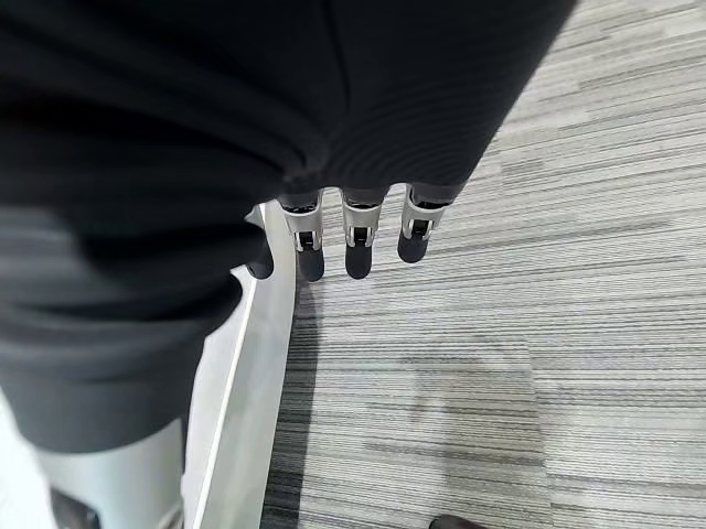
Q: the point at <524, 123> vs the point at <78, 391>, which is further away
A: point at <524, 123>
Q: depth of the point at <617, 140>
[millimeters] Leave out the unit.
A: 601
Q: Check which of the point at <506, 505> and the point at <364, 331> is farther from the camera.
A: point at <364, 331>
Q: Tell me the distance from the viewpoint to the point at <408, 150>. [millimeters] Leave out the unit.
A: 83
Q: So how far away from us is the point at <366, 158> in this picture? [millimeters] Leave out the unit.
A: 83
Q: how far is it the point at <524, 123> to the point at <364, 331>
[millimeters] Leave out the unit.
A: 509
